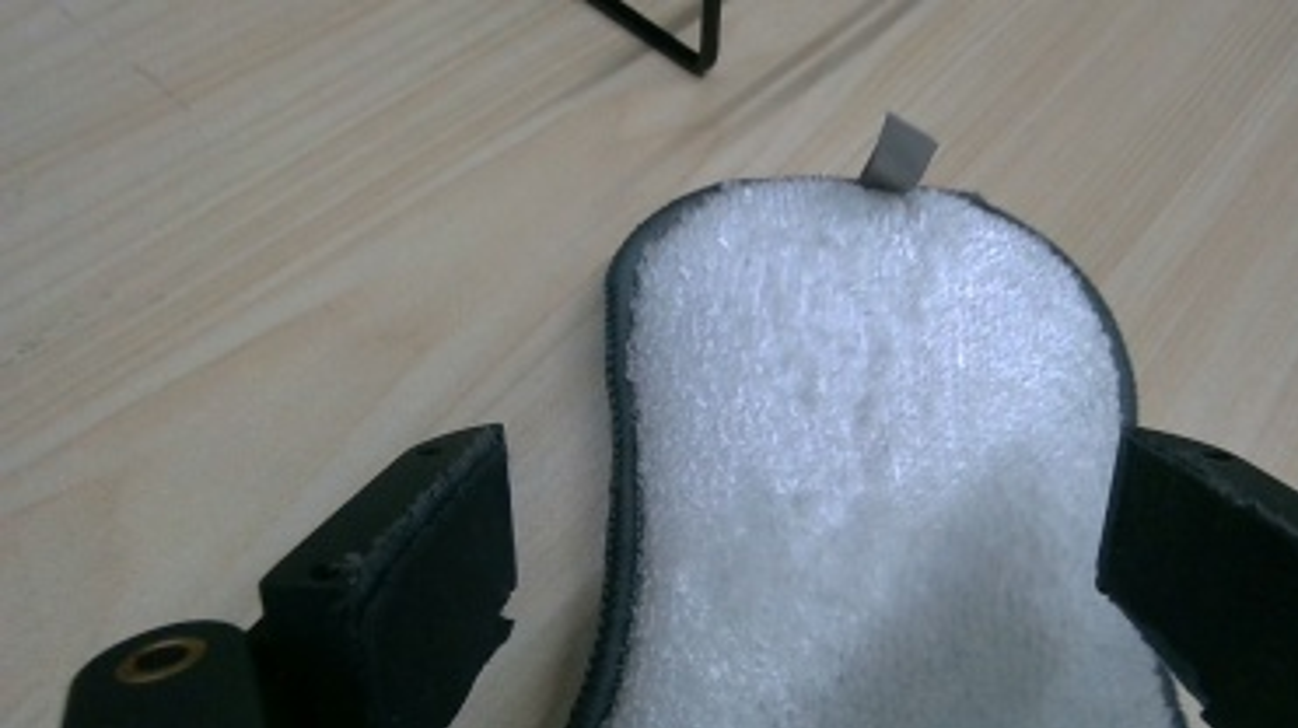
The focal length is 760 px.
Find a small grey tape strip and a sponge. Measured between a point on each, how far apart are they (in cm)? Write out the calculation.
Small grey tape strip: pixel (897, 162), depth ≈ 15.7 cm
Sponge: pixel (872, 673), depth ≈ 11.7 cm
Gap across the image ≈ 9.3 cm
Depth gap = 15.7 - 11.7 = 4.0 cm
Distance = √(gap across the image² + depth gap²) = √(9.3² + 4.0²) = 10.1 cm
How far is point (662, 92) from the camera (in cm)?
17.6
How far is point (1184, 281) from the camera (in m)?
0.168
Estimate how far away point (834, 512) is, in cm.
12.7
